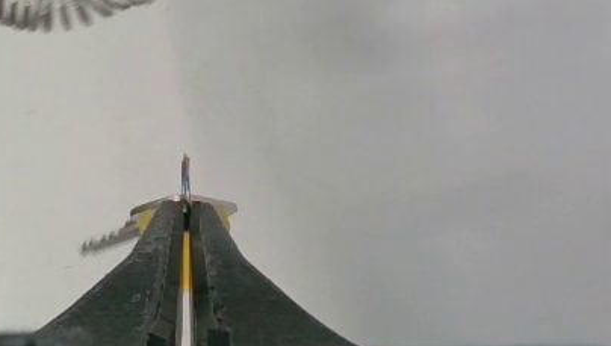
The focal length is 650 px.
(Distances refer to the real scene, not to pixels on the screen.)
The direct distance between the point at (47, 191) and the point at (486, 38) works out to 10 in.
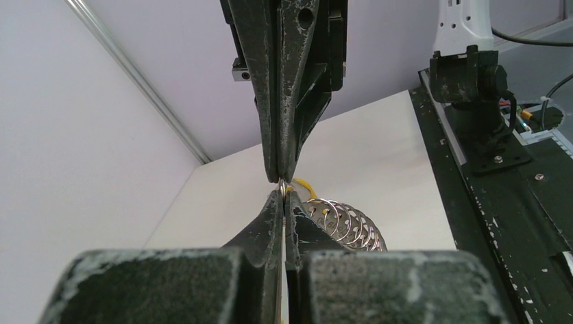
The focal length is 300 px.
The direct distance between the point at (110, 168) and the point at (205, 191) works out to 9 in.
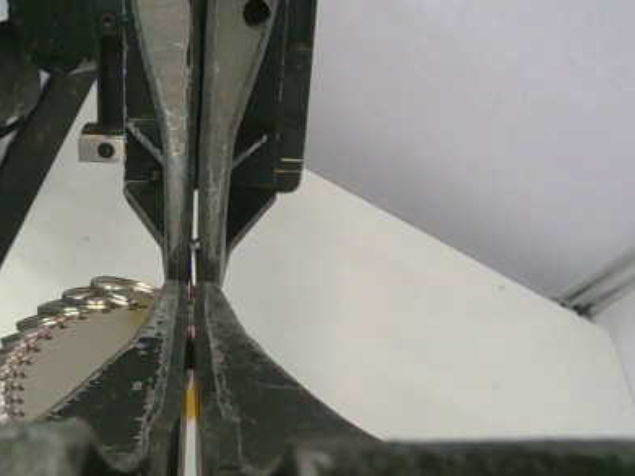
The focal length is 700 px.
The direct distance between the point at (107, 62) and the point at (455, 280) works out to 25 in.
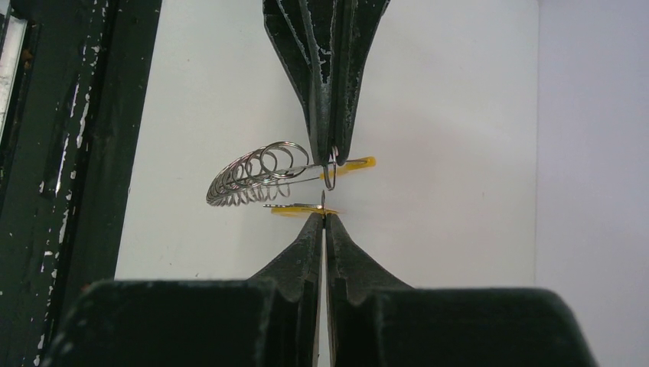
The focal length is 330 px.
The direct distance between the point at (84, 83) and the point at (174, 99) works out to 3 in.
